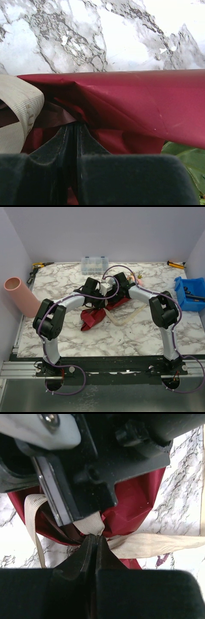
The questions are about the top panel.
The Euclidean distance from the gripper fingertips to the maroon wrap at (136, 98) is 0.07 m.
